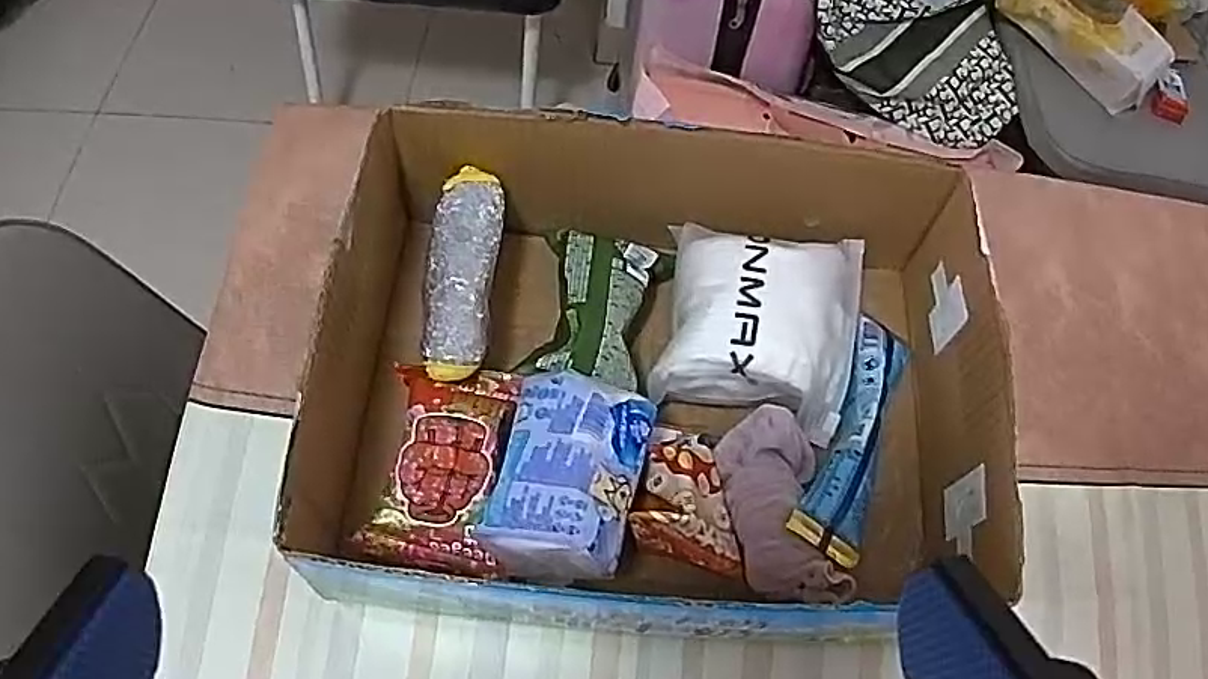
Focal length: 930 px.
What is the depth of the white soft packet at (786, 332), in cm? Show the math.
Real span ~ 10.4 cm
Endpoints: (674, 309), (853, 346)
Span in pixels = sqrt((853 - 674)**2 + (346 - 309)**2) = 183 px
Distance from the camera = focal length * real span / span in pixels = 930 * 10.4 / 183 = 52.9 cm
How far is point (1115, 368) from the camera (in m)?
0.542
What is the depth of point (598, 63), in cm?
165.9
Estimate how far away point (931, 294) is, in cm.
52.0
